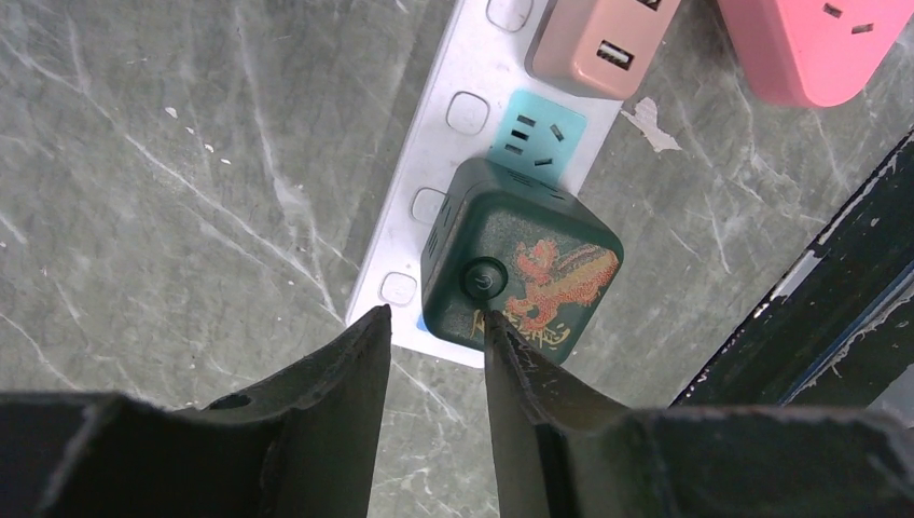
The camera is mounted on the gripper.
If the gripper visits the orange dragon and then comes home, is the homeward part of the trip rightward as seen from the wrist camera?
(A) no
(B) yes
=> A
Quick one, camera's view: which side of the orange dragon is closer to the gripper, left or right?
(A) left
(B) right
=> A
